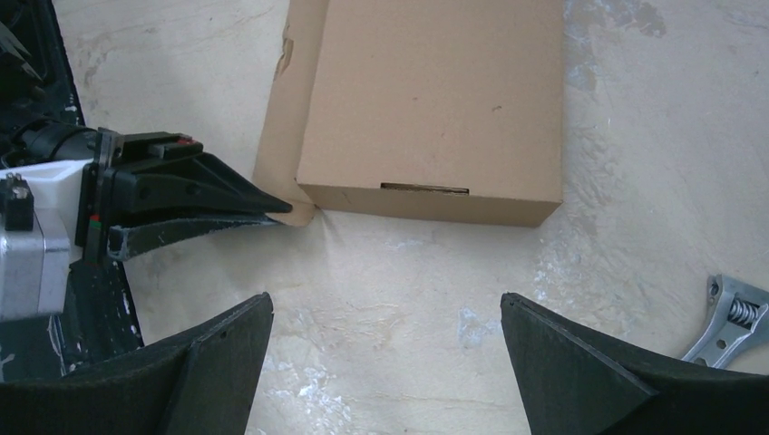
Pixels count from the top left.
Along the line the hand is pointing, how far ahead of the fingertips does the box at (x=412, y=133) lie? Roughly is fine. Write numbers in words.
Fifteen centimetres

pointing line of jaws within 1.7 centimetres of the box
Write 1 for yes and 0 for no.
0

